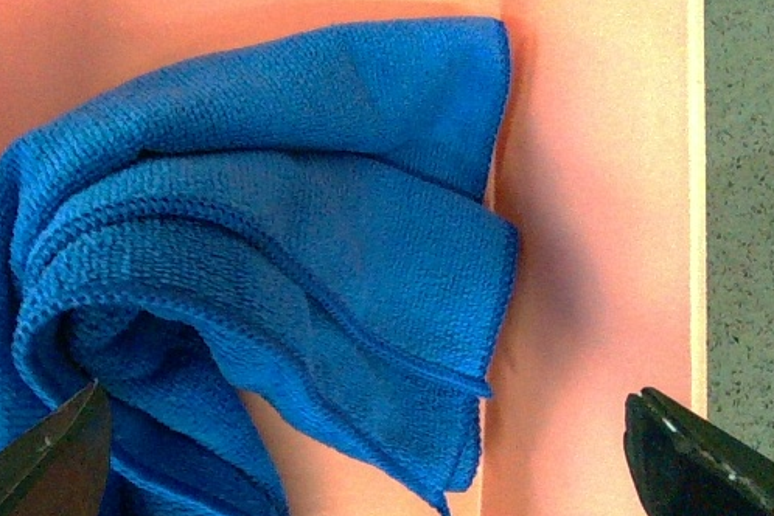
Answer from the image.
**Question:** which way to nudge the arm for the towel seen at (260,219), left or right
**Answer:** Left.

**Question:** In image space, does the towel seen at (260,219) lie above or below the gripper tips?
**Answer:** Above.

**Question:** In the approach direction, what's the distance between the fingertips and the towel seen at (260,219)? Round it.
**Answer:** 8 centimetres.

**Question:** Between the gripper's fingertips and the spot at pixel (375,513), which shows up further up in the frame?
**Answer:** The gripper's fingertips.

